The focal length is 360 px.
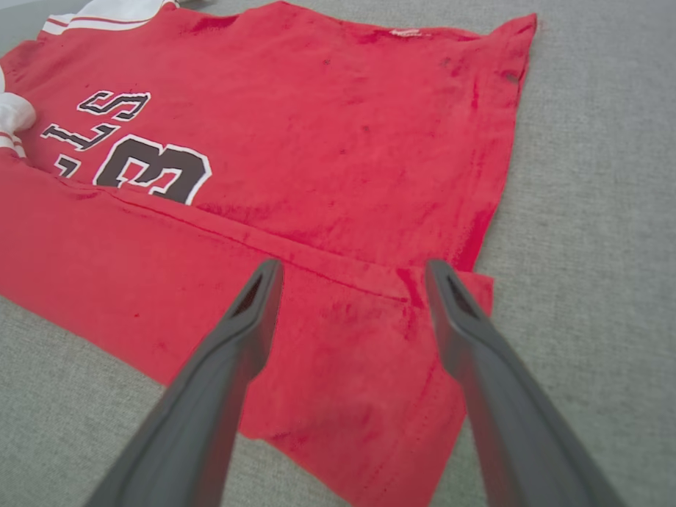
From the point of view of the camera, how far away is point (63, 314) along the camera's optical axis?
0.173 meters

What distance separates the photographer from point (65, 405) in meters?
0.162

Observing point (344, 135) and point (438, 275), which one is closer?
point (438, 275)

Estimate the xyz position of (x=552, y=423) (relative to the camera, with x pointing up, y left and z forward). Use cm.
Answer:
(-2.9, -3.7, 6.0)

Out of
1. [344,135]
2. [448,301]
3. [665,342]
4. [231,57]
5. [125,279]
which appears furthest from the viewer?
[231,57]

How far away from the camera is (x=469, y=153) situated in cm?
17.2

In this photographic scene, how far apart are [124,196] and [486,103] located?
7.84 inches

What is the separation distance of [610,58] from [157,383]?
11.46 inches

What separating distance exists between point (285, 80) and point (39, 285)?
0.178m

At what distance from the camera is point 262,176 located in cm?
18.9

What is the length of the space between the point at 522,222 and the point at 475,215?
0.021 m

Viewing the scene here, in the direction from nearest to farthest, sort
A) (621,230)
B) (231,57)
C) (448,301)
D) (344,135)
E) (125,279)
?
(448,301)
(621,230)
(125,279)
(344,135)
(231,57)

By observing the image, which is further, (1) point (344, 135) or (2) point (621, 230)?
(1) point (344, 135)

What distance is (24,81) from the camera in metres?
0.298

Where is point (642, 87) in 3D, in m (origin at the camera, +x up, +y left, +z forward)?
(0.089, -0.163, 0.180)

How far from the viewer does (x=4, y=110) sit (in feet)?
0.815

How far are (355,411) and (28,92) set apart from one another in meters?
0.359

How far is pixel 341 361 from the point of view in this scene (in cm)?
13.8

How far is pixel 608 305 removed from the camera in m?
0.134

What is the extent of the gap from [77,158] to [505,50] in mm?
270

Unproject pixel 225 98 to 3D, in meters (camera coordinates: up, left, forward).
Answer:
(0.098, 0.071, 0.226)

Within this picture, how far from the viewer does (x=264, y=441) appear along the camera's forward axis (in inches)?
5.44

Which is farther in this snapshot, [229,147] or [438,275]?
[229,147]
